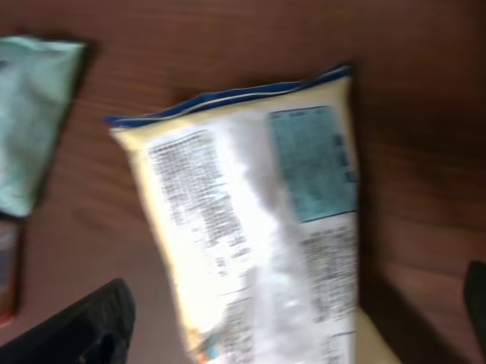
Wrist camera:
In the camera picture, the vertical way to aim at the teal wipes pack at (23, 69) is up.
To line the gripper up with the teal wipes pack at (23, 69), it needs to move 171 millimetres to the left.
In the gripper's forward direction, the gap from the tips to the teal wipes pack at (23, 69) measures 146 millimetres.
